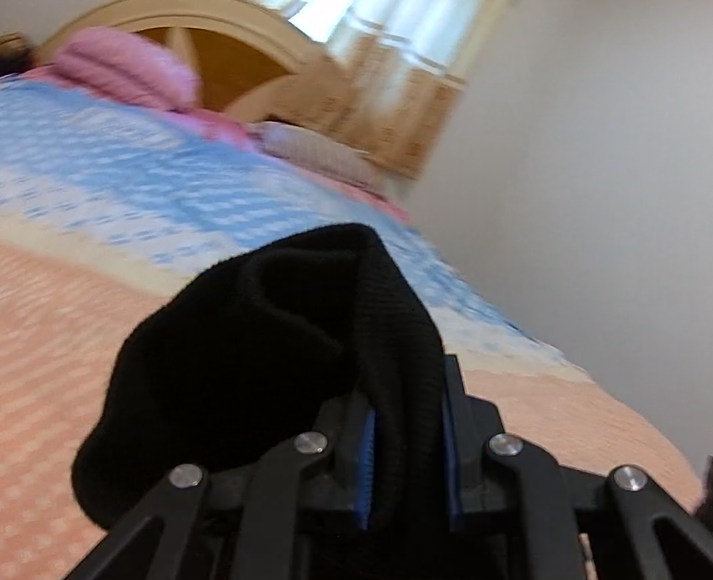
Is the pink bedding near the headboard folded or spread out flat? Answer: The pink bedding on top of the bed is folded into a stack.
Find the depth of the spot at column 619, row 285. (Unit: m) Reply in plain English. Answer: Measured from the camera, the spot at column 619, row 285 is 1.415m away.
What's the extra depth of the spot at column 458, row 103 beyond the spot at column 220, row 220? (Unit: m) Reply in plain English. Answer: The offset in depth of the spot at column 458, row 103 relative to the spot at column 220, row 220 is 1.249m.
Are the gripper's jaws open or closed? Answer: Closed on black fabric
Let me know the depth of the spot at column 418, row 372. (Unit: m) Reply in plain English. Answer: Along the camera's viewing axis, the spot at column 418, row 372 is 0.106m out.
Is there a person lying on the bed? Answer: No, nobody is lying on the bed.
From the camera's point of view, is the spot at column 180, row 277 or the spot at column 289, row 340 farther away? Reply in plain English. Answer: Of the spot at column 289, row 340 and the spot at column 180, row 277, the more distant from the viewpoint is the spot at column 180, row 277.
